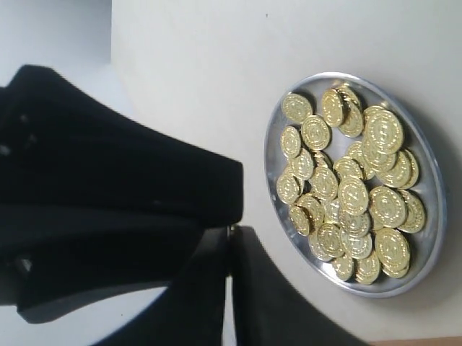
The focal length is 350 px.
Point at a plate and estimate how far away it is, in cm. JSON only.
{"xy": [426, 243], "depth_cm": 26.3}
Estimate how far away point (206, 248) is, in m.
0.097
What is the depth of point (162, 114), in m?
0.729
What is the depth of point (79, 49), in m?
0.919
